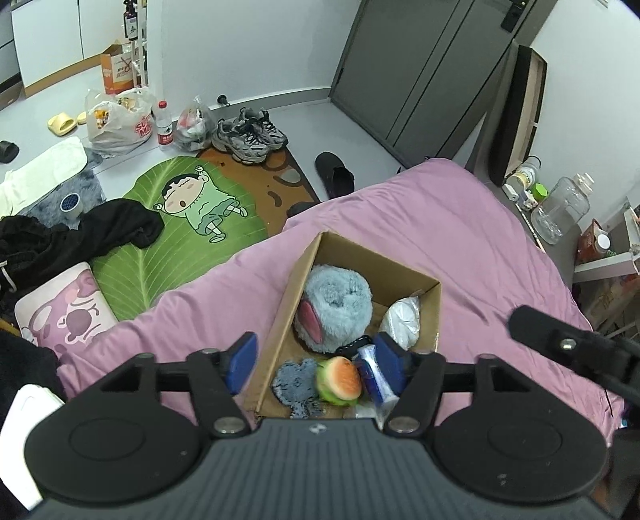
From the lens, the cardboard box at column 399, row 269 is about 319 millimeters away.
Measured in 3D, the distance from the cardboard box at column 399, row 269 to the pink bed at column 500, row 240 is 340 millimeters.
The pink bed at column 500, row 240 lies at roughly 511 millimeters from the camera.
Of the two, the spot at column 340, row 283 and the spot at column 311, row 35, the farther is the spot at column 311, row 35.
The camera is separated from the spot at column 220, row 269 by 364 millimeters.
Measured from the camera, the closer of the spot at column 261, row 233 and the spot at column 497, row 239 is the spot at column 497, row 239.
